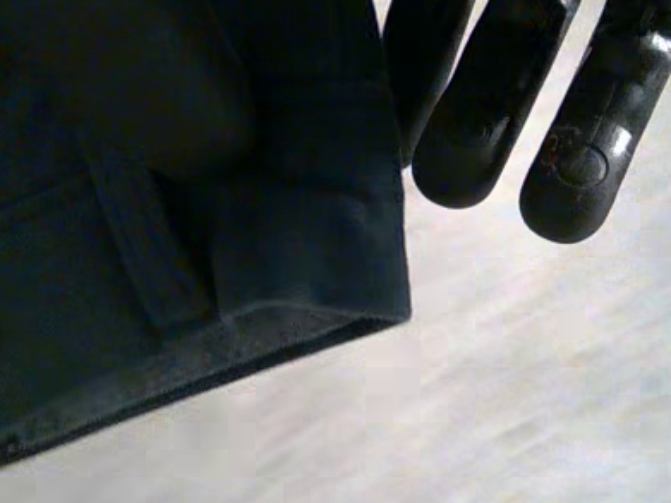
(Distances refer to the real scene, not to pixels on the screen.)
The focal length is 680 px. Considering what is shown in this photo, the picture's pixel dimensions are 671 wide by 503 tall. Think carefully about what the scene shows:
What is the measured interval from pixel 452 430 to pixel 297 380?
0.165 metres

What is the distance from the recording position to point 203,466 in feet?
1.798

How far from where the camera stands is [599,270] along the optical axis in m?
0.787

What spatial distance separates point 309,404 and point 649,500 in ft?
1.356

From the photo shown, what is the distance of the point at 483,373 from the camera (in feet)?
2.237

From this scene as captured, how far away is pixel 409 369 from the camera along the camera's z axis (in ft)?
2.125

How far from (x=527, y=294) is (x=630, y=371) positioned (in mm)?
163

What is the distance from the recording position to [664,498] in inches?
29.26

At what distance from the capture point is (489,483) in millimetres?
655

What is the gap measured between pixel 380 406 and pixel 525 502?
0.605 ft

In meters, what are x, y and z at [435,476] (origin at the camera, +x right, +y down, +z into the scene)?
(0.092, 0.208, 0.632)

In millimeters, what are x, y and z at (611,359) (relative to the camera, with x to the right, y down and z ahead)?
(313, 122, 760)

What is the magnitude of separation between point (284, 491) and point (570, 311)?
0.379 meters

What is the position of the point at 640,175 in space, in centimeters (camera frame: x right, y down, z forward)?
(39.8, -9.9, 86.1)

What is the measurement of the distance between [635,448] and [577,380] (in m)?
0.106

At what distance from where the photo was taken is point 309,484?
0.581m

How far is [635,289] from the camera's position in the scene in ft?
2.638

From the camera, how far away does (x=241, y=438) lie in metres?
0.566
